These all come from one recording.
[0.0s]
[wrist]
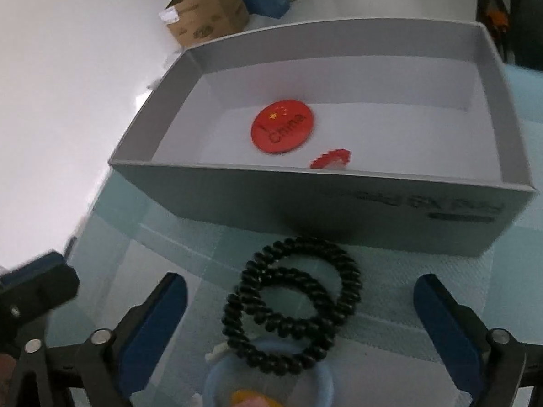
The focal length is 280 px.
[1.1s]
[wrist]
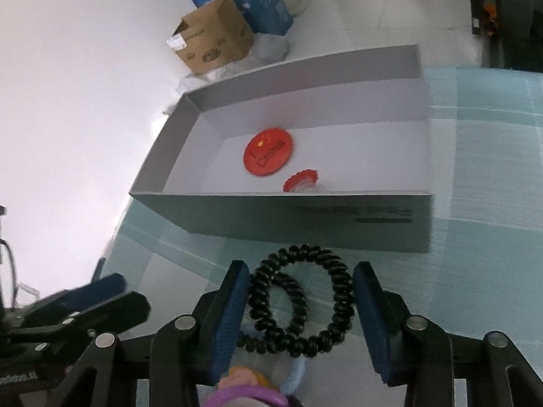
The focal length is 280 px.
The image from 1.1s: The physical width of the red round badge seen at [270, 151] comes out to 4.3 centimetres.
